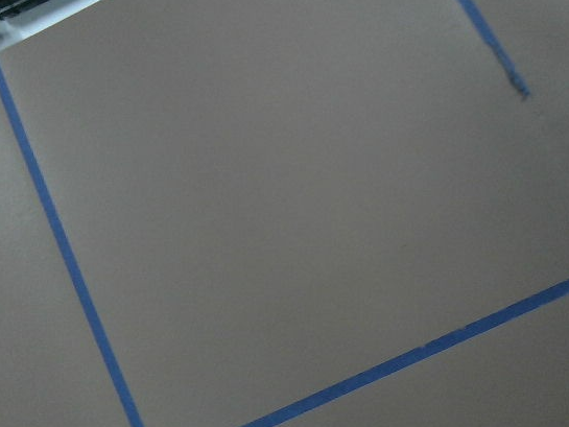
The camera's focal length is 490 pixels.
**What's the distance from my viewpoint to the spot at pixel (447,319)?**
35.1 cm

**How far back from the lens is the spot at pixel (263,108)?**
37.0 cm

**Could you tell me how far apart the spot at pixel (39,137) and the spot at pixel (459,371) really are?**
36.2 cm

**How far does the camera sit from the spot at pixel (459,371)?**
34.8 cm

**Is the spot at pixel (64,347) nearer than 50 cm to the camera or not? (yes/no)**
yes

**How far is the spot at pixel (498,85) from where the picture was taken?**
36.2 cm

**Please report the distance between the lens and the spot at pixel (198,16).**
37.9 cm

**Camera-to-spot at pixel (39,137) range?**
37.8 cm

